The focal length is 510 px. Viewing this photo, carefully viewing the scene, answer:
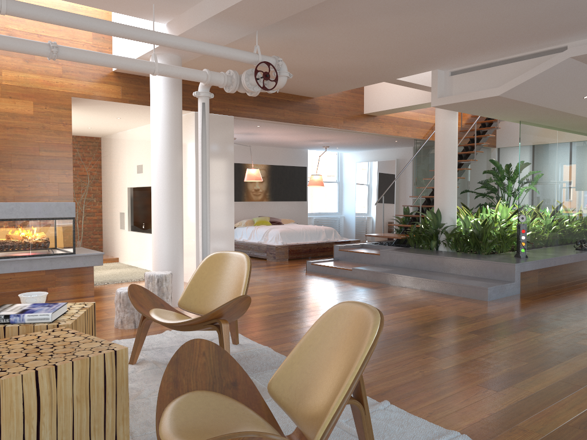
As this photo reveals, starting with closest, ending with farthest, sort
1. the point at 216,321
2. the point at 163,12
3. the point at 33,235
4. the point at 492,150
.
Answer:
the point at 216,321, the point at 163,12, the point at 33,235, the point at 492,150

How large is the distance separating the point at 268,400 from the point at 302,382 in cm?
96

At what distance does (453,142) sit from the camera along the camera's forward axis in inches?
293

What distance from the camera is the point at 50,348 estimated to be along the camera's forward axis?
6.93 feet

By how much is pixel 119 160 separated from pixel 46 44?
16.7ft

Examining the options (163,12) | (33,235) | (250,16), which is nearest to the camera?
(250,16)

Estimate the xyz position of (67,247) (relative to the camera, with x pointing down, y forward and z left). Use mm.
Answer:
(304, 5681, 2521)

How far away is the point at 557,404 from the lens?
9.21ft

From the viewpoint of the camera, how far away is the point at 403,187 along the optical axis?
39.5ft

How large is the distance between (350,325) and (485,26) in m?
3.77

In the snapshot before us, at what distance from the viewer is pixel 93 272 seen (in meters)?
5.86

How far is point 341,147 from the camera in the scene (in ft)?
39.4

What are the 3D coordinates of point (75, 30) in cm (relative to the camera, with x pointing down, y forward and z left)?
(-211, 565, 243)

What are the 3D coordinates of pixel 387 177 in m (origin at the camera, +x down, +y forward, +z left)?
(-1.03, 12.28, -2.28)

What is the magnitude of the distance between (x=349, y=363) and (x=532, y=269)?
17.3ft

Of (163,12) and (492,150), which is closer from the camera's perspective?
(163,12)

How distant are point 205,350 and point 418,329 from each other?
2.73m

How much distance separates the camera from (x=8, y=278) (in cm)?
531

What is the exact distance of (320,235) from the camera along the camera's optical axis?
10231mm

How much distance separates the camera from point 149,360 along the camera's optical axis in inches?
140

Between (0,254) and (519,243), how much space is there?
612cm

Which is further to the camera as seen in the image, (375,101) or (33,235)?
(375,101)
